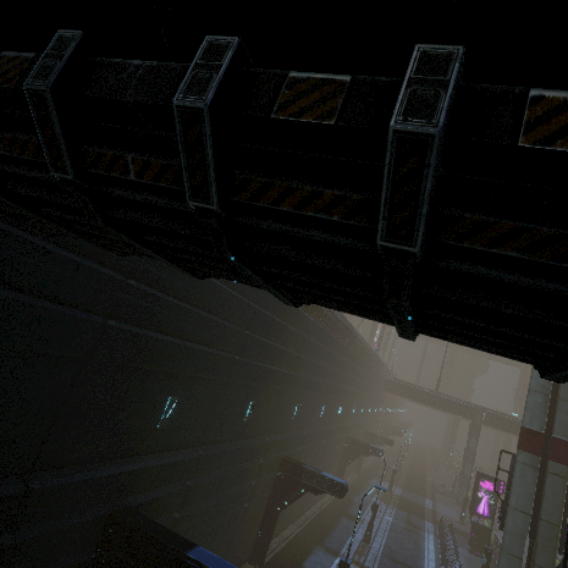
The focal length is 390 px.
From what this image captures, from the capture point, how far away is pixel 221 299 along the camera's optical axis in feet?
39.5

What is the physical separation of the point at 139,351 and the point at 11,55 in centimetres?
714

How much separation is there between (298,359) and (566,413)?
13.1 m

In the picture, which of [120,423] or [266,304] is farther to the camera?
[266,304]

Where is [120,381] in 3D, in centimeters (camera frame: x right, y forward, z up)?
(-367, 955, -221)

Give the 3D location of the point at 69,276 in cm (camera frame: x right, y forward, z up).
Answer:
(-377, 742, 15)

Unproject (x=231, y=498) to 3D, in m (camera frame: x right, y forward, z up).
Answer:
(-1.98, 16.41, -8.53)

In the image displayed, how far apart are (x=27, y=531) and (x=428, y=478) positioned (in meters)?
63.6

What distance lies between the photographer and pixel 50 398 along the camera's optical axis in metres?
8.06

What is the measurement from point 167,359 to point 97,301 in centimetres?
299

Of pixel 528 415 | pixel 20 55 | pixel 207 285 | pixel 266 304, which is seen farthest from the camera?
pixel 528 415

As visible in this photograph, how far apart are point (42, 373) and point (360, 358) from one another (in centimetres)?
2942

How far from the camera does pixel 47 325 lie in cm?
732

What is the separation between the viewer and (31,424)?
25.8 ft

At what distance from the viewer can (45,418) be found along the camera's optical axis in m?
8.09

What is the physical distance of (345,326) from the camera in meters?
28.8

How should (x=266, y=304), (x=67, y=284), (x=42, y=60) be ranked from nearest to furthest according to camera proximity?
(x=42, y=60), (x=67, y=284), (x=266, y=304)

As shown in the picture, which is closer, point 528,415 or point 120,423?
point 120,423

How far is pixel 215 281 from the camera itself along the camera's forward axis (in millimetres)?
11564

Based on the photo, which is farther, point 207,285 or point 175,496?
point 175,496

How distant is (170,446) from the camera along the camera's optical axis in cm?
1202

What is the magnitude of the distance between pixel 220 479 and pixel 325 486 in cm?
704

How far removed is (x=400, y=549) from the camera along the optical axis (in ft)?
91.3
